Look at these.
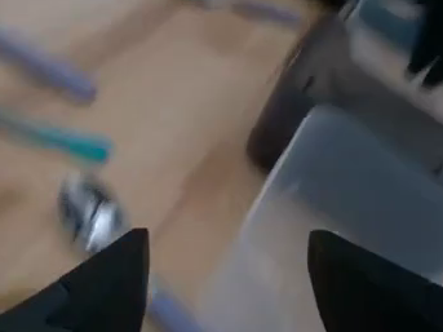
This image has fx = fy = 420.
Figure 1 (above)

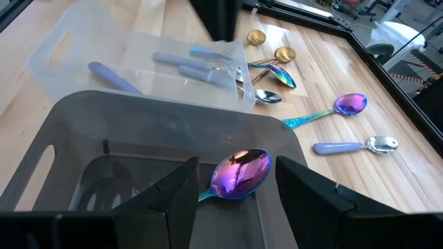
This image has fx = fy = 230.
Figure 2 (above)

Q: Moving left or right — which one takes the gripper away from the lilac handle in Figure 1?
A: Right
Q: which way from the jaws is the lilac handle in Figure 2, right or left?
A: Right
